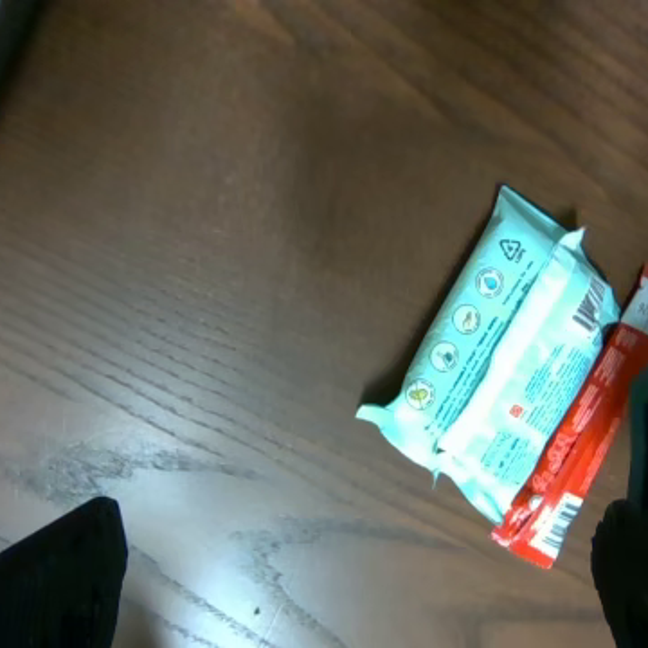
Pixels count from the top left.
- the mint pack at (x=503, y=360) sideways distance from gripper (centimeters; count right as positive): 6.5
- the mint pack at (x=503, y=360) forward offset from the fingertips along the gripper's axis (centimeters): 15.0
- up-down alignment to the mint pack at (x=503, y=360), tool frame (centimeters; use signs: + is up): -5.3
